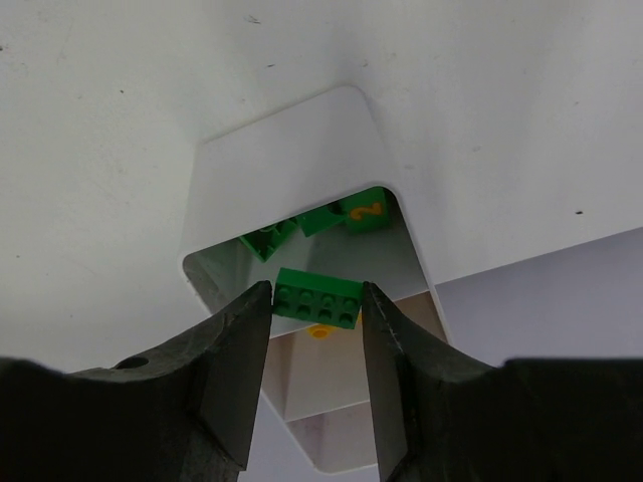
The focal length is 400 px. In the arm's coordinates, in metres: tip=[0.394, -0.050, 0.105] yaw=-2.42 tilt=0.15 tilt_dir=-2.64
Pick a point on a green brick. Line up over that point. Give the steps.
Green brick: pixel (306, 296)
Spot straight below the gripper: (315, 287)
Error right in the picture ≈ -0.004 m
Error up in the picture ≈ 0.003 m
Picture right, in the arm's axes = (cos(yaw), sin(yaw)) = (cos(-2.42), sin(-2.42)) = (-0.751, -0.661)
Picture up, in the arm's axes = (-sin(yaw), cos(yaw)) = (0.661, -0.751)
Move = error right × picture right + error up × picture up = -0.004 × (-0.751, -0.661) + 0.003 × (0.661, -0.751) = (0.005, 0.000) m
New position = tip + move = (0.394, -0.050) + (0.005, 0.000) = (0.399, -0.050) m
Distance to move = √(0.005² + 0.000²) = 0.005 m
Lined up before the move (within 0.02 m)? 0.005 < 0.02, so yes
